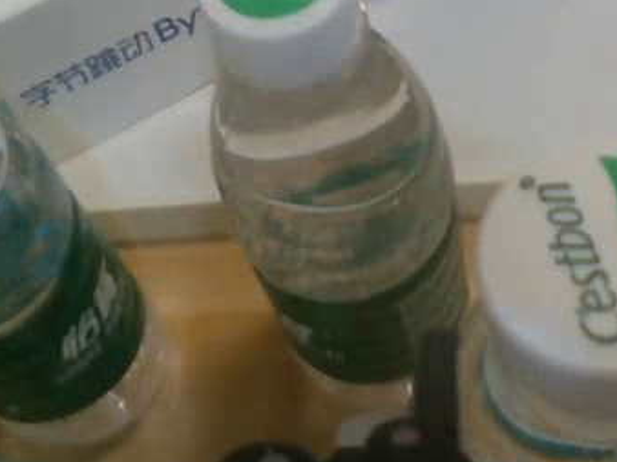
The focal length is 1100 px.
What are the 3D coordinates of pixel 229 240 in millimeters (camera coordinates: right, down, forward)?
(-30, 3, 419)

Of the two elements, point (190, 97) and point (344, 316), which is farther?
point (190, 97)

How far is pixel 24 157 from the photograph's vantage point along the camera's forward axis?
11.68 inches

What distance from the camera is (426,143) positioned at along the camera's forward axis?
26.6 cm

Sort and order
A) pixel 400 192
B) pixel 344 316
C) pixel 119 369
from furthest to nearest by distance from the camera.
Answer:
pixel 119 369 → pixel 344 316 → pixel 400 192

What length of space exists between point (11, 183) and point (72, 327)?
54mm

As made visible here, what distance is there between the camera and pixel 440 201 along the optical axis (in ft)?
0.931

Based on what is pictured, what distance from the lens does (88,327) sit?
33.2 cm

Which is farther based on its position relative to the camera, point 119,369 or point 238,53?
point 119,369

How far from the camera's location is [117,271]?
350 mm

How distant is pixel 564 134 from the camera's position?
41.7 cm

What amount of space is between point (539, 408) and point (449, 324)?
0.618 ft

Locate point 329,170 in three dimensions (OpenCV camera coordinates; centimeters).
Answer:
(0.5, -1.3, 24.7)

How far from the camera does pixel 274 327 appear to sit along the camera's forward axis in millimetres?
397

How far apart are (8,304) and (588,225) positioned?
0.645 ft

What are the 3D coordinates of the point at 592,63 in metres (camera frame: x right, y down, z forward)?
(0.113, -0.067, 0.431)

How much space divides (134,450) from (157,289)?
61 mm

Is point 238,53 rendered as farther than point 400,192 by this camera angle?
No

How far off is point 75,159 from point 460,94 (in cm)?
15.7

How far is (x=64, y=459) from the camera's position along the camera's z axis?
0.386 m

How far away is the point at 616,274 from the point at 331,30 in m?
0.099

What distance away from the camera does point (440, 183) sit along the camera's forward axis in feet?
0.921

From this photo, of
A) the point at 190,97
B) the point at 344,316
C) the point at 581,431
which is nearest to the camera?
the point at 581,431
